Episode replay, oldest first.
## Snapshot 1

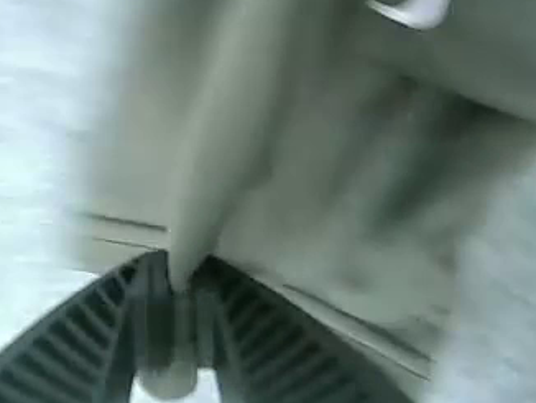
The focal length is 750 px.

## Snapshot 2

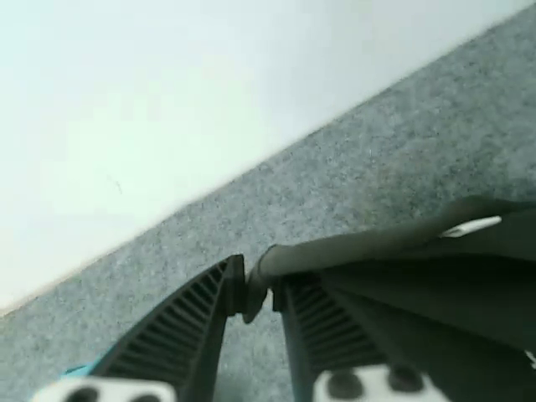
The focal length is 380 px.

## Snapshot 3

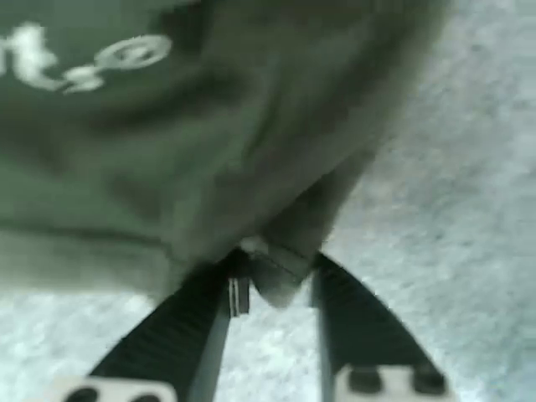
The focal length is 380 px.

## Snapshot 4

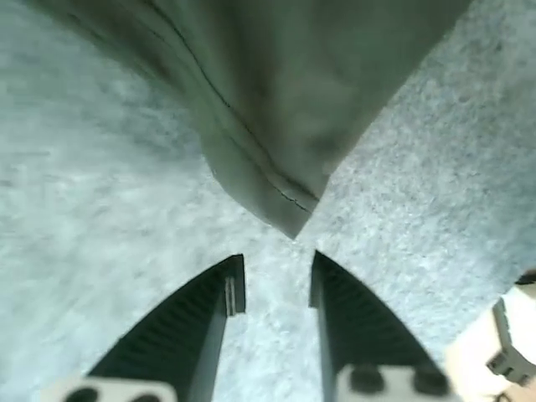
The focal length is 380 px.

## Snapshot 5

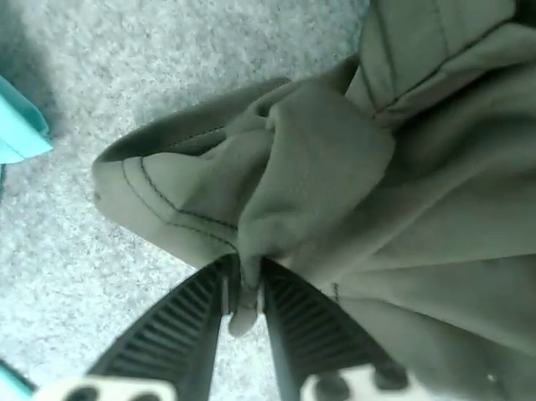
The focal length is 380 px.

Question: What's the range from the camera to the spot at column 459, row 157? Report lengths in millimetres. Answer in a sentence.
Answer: The range from the camera to the spot at column 459, row 157 is 132 millimeters.

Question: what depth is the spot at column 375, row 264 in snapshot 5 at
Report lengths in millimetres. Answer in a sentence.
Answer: The camera sees the spot at column 375, row 264 in snapshot 5 at a depth of 145 millimeters.

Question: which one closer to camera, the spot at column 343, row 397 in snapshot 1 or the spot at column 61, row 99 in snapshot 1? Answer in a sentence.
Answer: Of the spot at column 343, row 397 in snapshot 1 and the spot at column 61, row 99 in snapshot 1, the camera is closer to the spot at column 343, row 397 in snapshot 1.

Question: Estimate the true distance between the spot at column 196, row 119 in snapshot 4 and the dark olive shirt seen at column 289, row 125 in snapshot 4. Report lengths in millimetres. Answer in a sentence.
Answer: Going straight from the spot at column 196, row 119 in snapshot 4 to the dark olive shirt seen at column 289, row 125 in snapshot 4 covers 35 millimeters.

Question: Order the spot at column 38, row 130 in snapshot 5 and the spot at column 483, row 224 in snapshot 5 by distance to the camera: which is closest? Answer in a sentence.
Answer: Checking the spot at column 38, row 130 in snapshot 5 against the spot at column 483, row 224 in snapshot 5, the one with less depth is the spot at column 38, row 130 in snapshot 5.

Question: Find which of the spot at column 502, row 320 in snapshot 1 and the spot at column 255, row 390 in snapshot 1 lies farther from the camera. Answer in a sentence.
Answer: Of the spot at column 502, row 320 in snapshot 1 and the spot at column 255, row 390 in snapshot 1, the one with the larger depth is the spot at column 502, row 320 in snapshot 1.

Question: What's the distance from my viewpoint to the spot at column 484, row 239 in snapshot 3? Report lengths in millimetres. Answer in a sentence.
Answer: The estimated depth of the spot at column 484, row 239 in snapshot 3 from the camera is 139 millimeters.

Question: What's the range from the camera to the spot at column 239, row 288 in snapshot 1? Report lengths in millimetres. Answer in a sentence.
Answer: The distance between the lens and the spot at column 239, row 288 in snapshot 1 is 124 millimeters.

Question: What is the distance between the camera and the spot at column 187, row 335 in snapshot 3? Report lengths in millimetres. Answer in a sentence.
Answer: The spot at column 187, row 335 in snapshot 3 sits 94 millimeters from the camera.

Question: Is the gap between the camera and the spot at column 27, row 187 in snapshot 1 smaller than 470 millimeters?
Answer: yep

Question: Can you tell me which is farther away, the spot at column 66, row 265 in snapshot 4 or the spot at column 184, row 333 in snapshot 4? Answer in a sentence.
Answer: Of the spot at column 66, row 265 in snapshot 4 and the spot at column 184, row 333 in snapshot 4, the more distant from the viewpoint is the spot at column 66, row 265 in snapshot 4.

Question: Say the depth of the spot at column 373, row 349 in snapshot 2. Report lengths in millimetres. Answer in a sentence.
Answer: The estimated depth of the spot at column 373, row 349 in snapshot 2 from the camera is 87 millimeters.

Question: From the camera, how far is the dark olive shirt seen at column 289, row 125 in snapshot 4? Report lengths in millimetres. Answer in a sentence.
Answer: The picture puts the dark olive shirt seen at column 289, row 125 in snapshot 4 at a depth of 146 millimeters.

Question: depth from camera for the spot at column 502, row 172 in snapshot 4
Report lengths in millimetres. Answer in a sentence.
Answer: Measured from the camera, the spot at column 502, row 172 in snapshot 4 is 176 millimeters away.

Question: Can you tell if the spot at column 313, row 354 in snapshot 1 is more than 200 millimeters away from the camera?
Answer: nope

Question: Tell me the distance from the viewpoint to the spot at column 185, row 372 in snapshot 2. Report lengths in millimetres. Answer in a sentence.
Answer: The distance from the camera to the spot at column 185, row 372 in snapshot 2 comes out to 82 millimeters.

